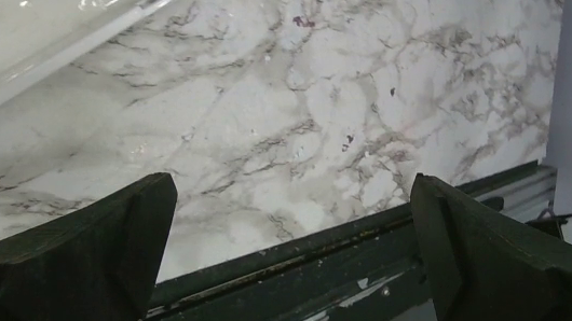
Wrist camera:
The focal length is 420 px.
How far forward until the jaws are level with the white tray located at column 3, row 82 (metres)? 0.076
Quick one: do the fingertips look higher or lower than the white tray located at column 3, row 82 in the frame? lower
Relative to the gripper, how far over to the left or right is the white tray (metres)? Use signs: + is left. 0.151
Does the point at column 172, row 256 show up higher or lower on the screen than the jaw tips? lower
